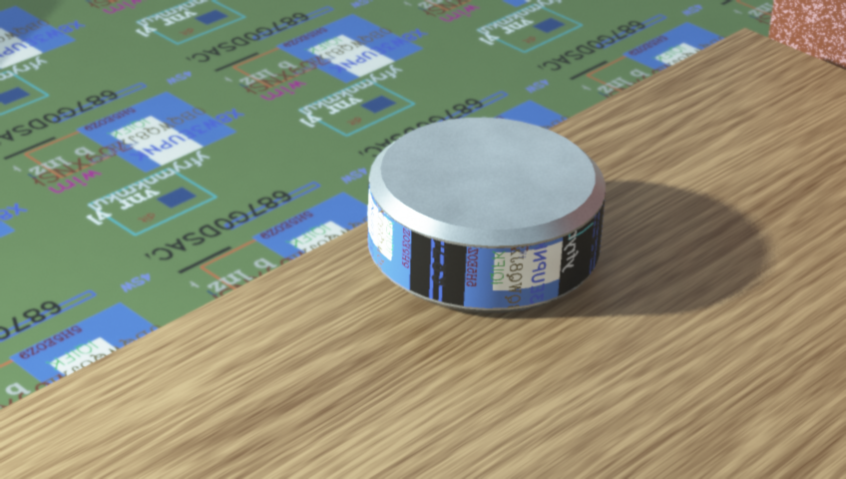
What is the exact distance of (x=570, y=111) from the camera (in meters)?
2.235

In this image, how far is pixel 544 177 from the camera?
66.7 cm

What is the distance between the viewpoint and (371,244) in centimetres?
67.4

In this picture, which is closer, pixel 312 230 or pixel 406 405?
pixel 406 405

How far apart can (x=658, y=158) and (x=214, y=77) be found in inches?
62.11

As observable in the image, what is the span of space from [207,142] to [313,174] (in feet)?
0.463

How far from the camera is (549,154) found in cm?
68.0

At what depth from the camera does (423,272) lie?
2.131 feet

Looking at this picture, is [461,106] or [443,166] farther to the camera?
[461,106]

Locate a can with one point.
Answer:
(485,215)

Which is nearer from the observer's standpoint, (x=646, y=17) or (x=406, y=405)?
(x=406, y=405)

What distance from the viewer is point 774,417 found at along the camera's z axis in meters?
0.612

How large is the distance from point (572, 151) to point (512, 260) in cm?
6.3

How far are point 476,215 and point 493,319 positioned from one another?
0.038m

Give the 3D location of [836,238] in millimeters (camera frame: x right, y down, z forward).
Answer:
(156, -1, 704)

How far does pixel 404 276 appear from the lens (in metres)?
0.657

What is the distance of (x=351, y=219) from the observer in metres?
2.022

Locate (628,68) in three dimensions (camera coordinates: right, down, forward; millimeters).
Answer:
(256, -213, 2330)
